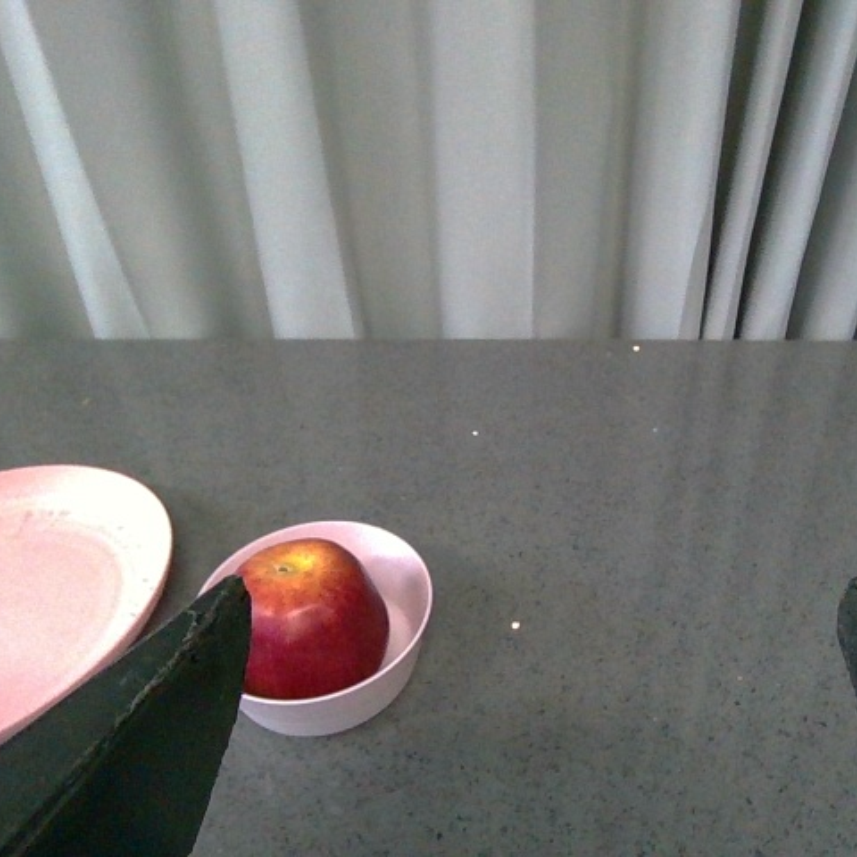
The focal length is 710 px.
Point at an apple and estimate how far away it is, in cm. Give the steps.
Pixel: (320, 624)
Opposite edges: (309, 538), (319, 694)
Apparent span = sqrt((319 - 309)^2 + (694 - 538)^2) = 156 px
Actual span: about 7.7 cm
Distance = focal length * actual span / apparent span = 710 * 7.7 / 156 = 35.0 cm
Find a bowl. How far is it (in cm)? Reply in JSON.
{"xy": [397, 570], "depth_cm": 41.0}
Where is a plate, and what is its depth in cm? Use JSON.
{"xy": [40, 561], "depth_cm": 44.9}
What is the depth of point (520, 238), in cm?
66.1
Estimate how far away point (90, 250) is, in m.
0.674
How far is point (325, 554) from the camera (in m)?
0.360
